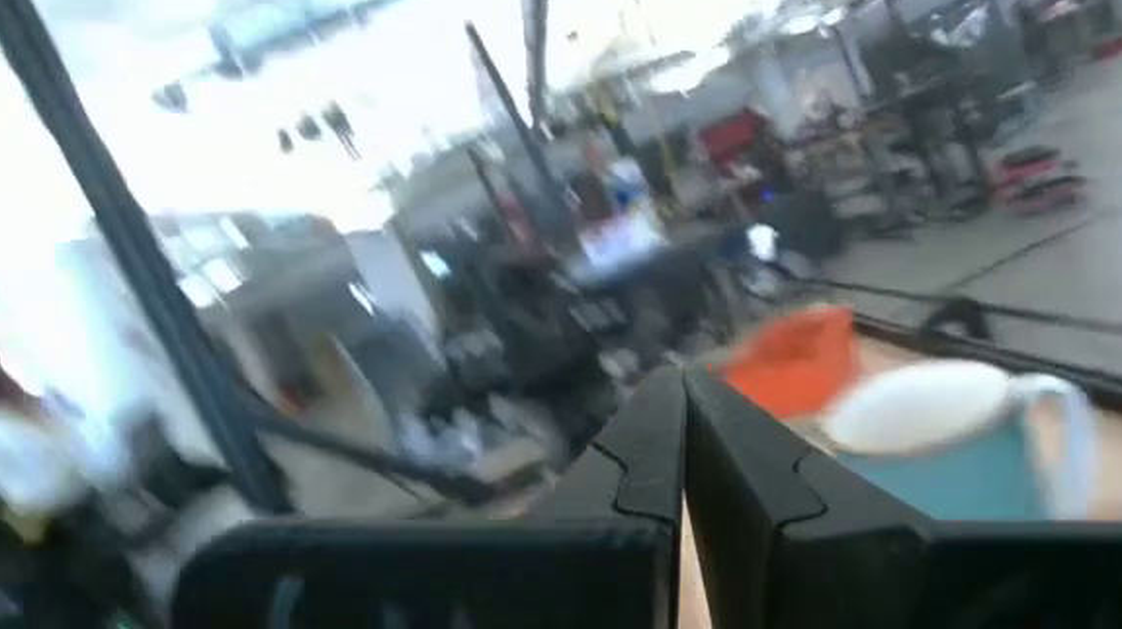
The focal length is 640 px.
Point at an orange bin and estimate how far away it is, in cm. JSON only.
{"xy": [794, 366], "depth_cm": 62.8}
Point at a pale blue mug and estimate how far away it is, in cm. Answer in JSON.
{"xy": [923, 426], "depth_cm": 29.6}
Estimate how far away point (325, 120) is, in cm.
354.8
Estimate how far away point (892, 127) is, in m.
3.893
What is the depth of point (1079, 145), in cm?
366.6
